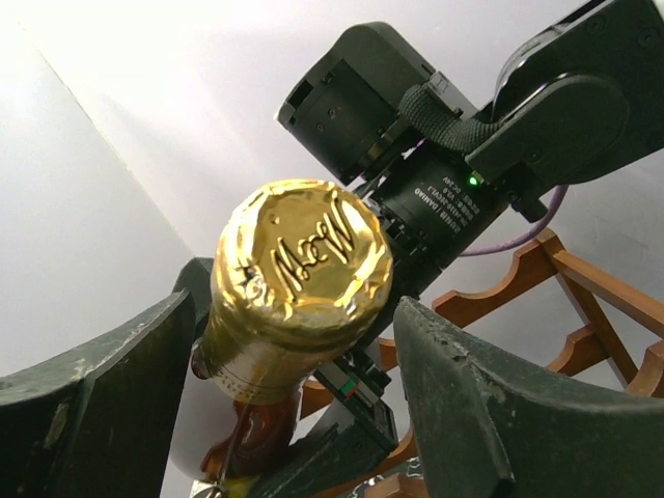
[request] What's the z-distance of the point at (47, 131) from the camera, in centimeters? Number only.
[reply] 67.7
[request] Along the viewing direction, how far away is the point at (619, 187), in centimeters? Number only.
[reply] 49.2
[request] What's the spatial distance between the point at (47, 131) and the point at (32, 90), in centimeters? Number only.
[reply] 7.5
[request] How far from the point at (271, 101) is the point at (619, 187), in centimeters? Number only.
[reply] 42.3
[request] Quick one: depth of the point at (280, 414), in centimeters? Number only.
[reply] 19.7
[request] Identify whichever of the point at (35, 213) and the point at (44, 57) lies farther from the camera.
[reply] point at (44, 57)
[request] the camera and the point at (271, 101) less than 30 cm apart? Yes or no?
[reply] no
[request] Report the depth value at the point at (32, 90). Use centimeters. Number only.
[reply] 68.5
